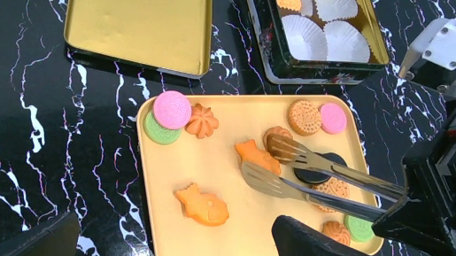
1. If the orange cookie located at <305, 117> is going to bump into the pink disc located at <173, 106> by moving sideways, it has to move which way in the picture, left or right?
Left
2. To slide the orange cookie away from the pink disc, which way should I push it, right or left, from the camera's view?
Right
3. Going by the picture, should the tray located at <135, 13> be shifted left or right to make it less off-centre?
Right
